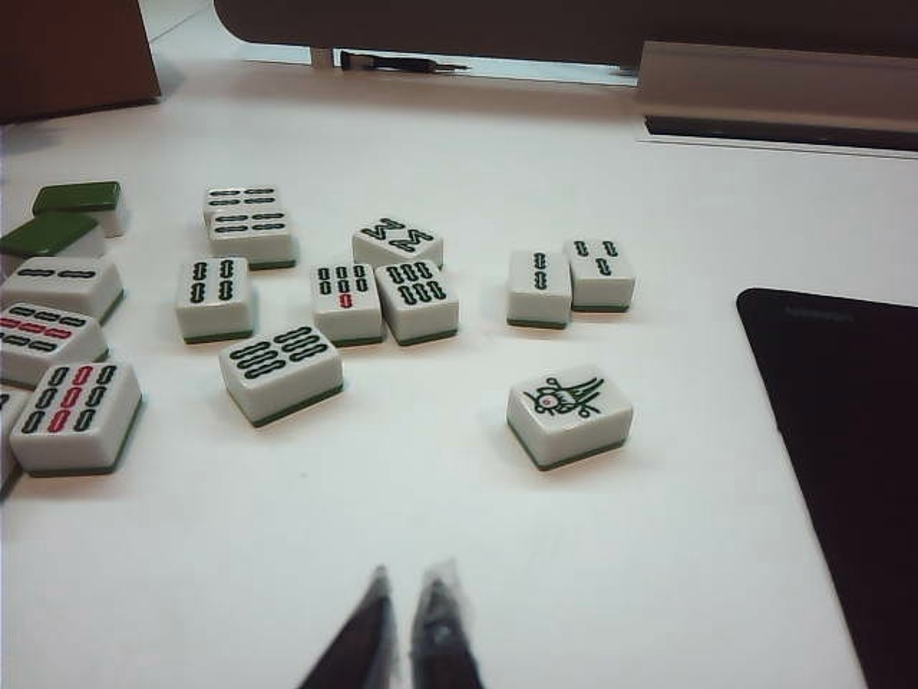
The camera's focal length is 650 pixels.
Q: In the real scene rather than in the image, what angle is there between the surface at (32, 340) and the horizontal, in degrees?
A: 2 degrees
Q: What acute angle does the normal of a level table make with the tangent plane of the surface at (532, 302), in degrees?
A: 6 degrees
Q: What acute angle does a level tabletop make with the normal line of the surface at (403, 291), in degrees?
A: 88 degrees
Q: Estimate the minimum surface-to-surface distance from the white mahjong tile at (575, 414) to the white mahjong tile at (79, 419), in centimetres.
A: 15.6 centimetres
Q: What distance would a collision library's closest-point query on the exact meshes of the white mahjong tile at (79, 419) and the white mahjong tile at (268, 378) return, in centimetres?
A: 3.4 centimetres
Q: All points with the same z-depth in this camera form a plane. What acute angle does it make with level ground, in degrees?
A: 52 degrees
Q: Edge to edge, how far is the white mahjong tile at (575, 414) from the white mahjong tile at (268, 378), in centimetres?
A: 7.7 centimetres
